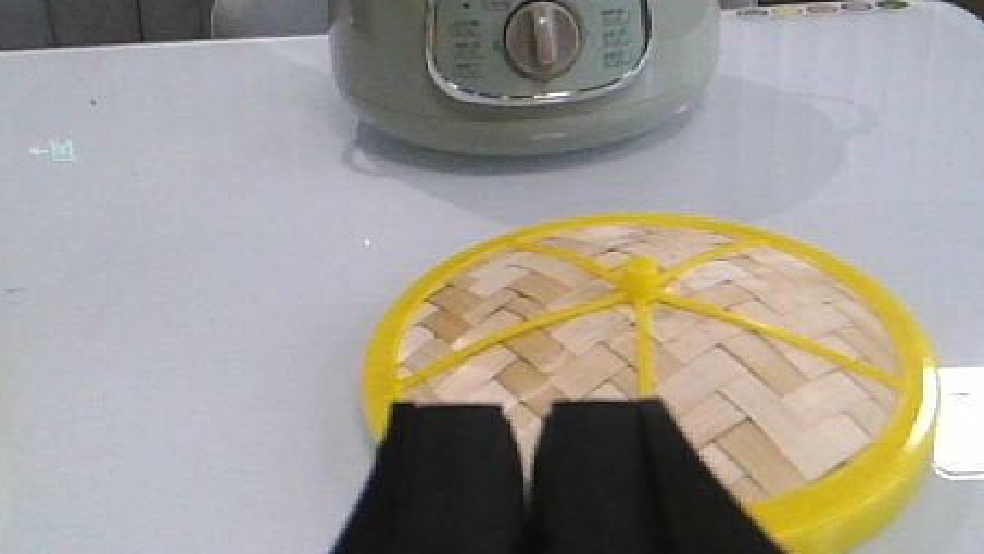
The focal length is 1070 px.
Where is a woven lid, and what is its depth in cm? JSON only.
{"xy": [787, 363], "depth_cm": 38.3}
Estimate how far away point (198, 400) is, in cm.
43.3
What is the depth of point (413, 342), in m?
0.42
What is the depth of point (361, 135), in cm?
67.3
